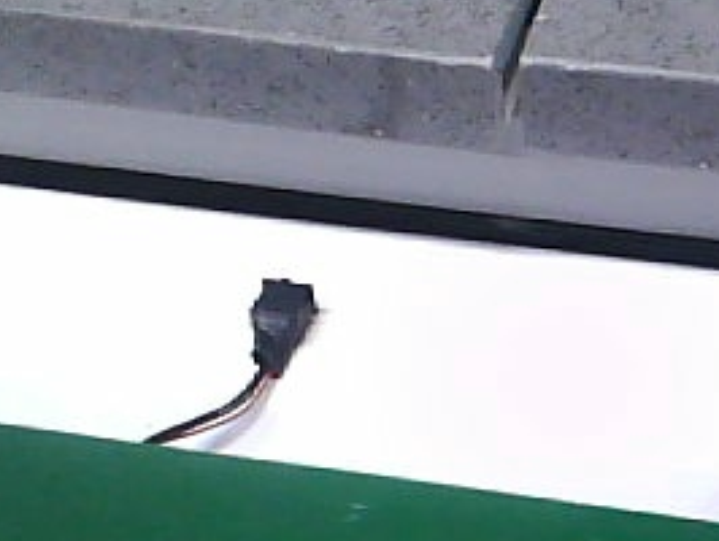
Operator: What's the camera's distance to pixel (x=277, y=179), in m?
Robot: 0.570 m
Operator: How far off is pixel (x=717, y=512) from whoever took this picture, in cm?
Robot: 43.4 cm
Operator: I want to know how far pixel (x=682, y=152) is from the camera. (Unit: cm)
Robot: 47.8 cm
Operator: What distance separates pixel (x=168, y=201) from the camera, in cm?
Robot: 59.1 cm
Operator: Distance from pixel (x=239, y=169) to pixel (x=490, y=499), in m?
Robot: 0.246 m
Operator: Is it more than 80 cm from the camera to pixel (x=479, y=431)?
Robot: nope
